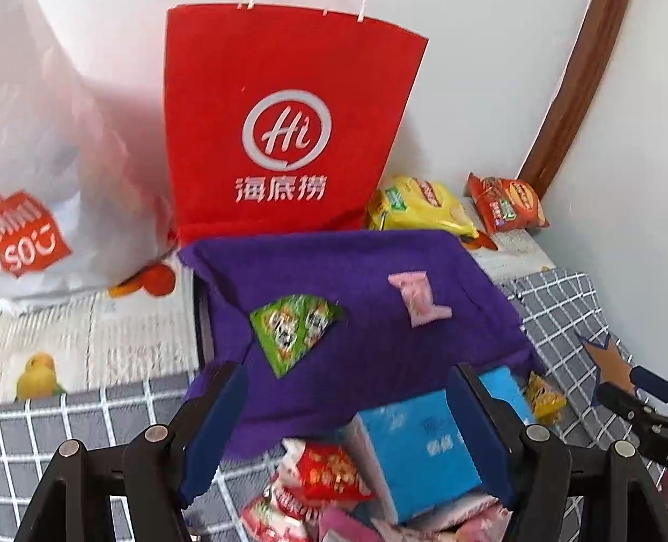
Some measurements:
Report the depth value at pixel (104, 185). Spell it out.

twenty-three centimetres

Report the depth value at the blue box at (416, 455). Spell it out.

twenty centimetres

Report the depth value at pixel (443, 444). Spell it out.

twenty-one centimetres

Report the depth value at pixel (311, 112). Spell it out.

twenty-eight centimetres

